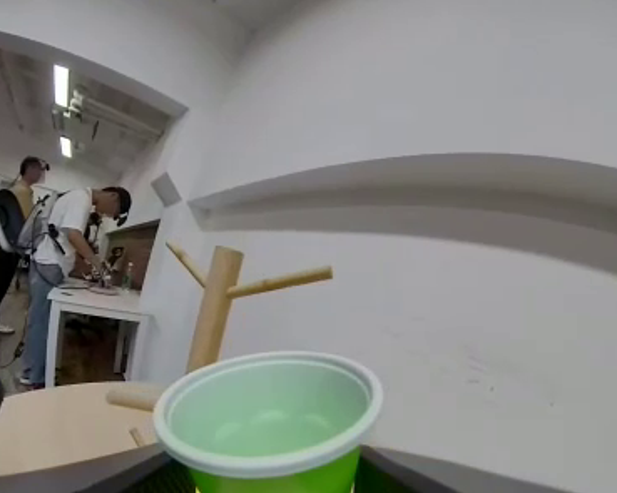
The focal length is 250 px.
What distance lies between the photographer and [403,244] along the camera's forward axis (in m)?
0.732

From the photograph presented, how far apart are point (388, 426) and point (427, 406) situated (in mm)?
119

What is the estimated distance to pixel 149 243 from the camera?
252.2 cm

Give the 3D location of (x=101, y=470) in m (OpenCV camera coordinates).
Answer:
(-0.064, 0.066, 0.041)

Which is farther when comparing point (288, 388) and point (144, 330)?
point (144, 330)

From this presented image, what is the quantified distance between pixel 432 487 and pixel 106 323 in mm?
3529

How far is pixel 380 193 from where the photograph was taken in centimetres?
84.1

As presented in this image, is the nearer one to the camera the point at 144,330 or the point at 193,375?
the point at 193,375

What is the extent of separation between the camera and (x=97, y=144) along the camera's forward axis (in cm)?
387.8

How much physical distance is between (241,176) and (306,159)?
0.398 m

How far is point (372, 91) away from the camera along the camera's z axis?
807 millimetres

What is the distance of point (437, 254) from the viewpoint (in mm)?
663

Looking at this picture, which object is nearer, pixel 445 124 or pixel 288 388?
pixel 288 388

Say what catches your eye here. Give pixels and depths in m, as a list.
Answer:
- green cup (266, 445): 0.089 m

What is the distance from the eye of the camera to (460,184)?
664 millimetres

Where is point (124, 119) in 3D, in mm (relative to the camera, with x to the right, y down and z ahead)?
(-2406, -1912, 2936)

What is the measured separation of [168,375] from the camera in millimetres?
1341

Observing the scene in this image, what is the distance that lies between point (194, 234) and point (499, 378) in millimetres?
1669
